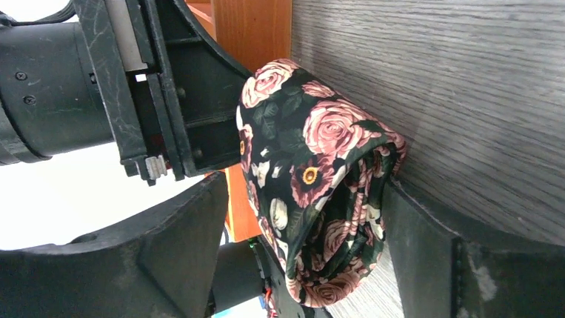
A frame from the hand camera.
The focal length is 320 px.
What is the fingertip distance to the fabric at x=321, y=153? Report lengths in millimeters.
40 millimeters
